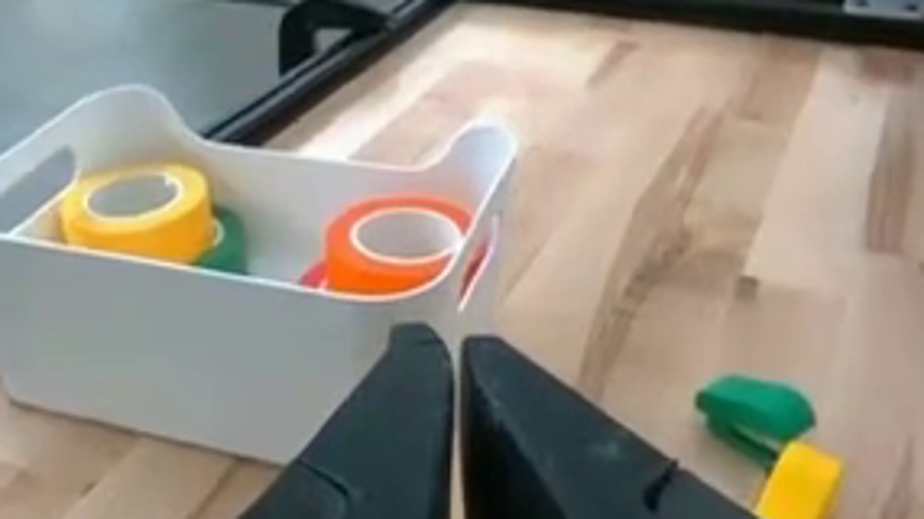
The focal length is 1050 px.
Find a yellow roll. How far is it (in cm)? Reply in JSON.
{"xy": [134, 212], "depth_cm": 44.7}
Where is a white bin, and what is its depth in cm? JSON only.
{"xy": [199, 358], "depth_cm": 35.1}
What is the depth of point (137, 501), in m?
0.359
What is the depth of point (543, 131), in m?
0.608
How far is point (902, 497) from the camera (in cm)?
34.4
